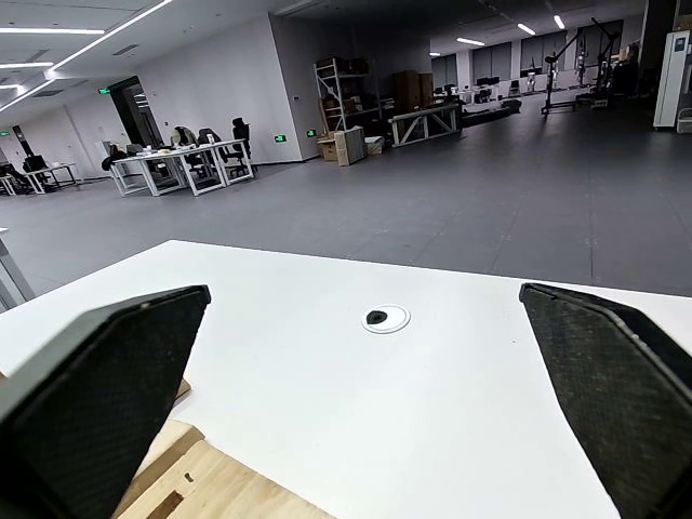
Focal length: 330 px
The camera sees the spot at (364,444) at a depth of 26.0 centimetres.
The actual distance between the spot at (273,402) and the spot at (364,444) is close to 10.4 centimetres.
The distance of the spot at (356,418) from the spot at (537,324) is about 22.7 centimetres.
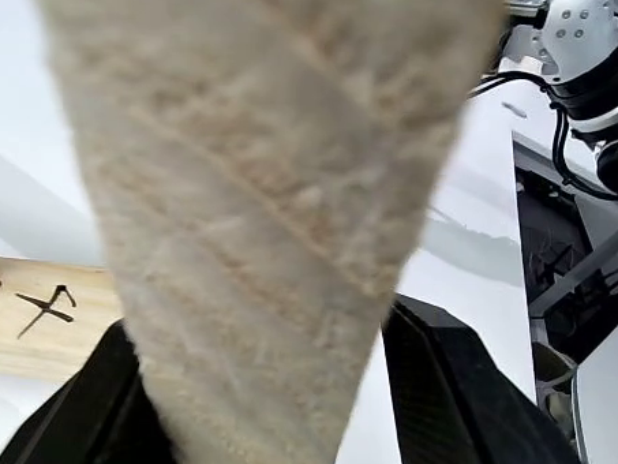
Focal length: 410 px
The camera sees the spot at (519,21) at a depth of 33.0 centimetres.
The actual distance between the spot at (216,430) and the spot at (615,30) is close to 40.1 centimetres.
The distance of the spot at (519,21) from the spot at (19,269) is about 36.5 centimetres.
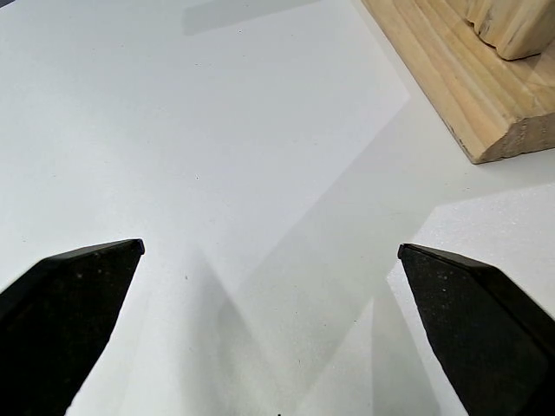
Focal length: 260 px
The camera sees the spot at (14,200) at a depth of 14.0 centimetres.
The actual distance between the spot at (14,200) and the spot at (272,211) is close to 14.1 centimetres.
The distance of the spot at (270,197) from the spot at (297,101) is about 6.4 centimetres.
